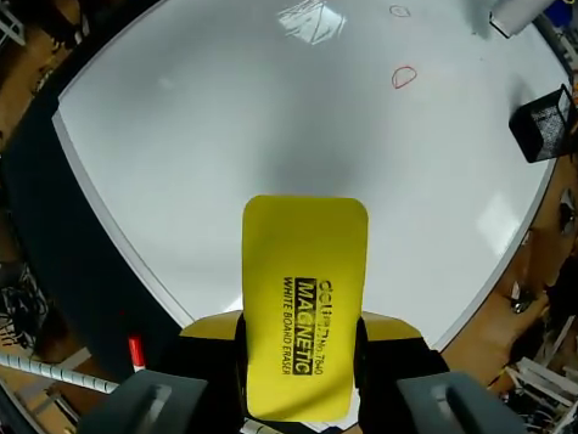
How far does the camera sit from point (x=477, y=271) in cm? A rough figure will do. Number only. 24
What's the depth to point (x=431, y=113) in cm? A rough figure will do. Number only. 24
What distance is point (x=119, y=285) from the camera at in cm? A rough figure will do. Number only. 23
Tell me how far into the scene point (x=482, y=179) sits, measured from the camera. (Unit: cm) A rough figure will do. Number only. 24
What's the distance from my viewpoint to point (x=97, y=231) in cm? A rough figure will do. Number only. 23
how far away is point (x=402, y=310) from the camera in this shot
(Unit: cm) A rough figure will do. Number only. 24
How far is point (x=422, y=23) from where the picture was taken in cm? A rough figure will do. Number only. 24
